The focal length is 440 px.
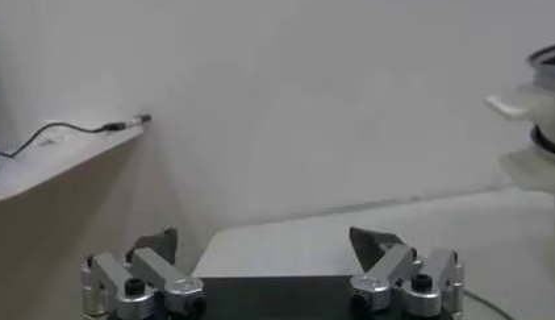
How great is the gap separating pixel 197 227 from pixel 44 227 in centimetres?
29.8

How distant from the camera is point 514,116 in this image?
1.165ft

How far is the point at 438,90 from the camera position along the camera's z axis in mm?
663

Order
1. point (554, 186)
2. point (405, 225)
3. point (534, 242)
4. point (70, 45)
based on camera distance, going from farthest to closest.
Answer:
1. point (70, 45)
2. point (405, 225)
3. point (534, 242)
4. point (554, 186)

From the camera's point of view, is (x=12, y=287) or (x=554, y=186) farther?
(x=12, y=287)

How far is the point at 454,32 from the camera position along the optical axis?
0.639 metres

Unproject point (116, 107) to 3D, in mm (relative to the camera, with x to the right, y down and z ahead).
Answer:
(-274, -89, 711)

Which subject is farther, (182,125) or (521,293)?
(182,125)

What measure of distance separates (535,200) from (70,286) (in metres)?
0.791

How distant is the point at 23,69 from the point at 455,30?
70.2 centimetres

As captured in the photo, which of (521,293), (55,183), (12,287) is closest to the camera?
(521,293)

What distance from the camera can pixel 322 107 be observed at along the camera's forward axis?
2.245 feet

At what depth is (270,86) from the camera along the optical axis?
68.1 centimetres

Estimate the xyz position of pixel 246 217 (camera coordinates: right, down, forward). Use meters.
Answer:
(-0.055, 0.098, 0.746)

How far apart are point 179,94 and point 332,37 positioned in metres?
0.257

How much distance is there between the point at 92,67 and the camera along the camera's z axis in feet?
2.286

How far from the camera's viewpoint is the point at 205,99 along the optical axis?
2.280 ft

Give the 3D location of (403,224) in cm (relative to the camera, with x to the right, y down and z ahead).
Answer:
(17.3, 8.9, 63.0)

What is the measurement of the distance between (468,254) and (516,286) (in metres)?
0.074

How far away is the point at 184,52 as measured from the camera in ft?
2.223

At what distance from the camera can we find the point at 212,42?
0.670m

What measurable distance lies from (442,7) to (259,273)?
451 mm
